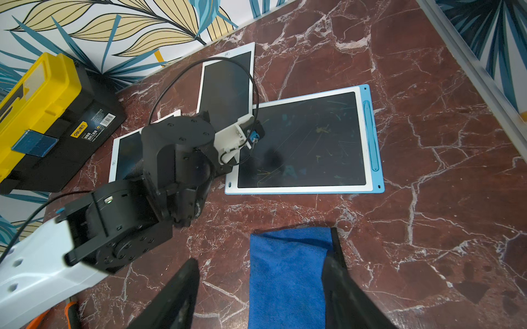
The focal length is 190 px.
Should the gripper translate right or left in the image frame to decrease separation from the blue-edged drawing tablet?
right
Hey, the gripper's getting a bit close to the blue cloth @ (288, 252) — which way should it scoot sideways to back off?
left
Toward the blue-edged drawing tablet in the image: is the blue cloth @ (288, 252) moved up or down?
up
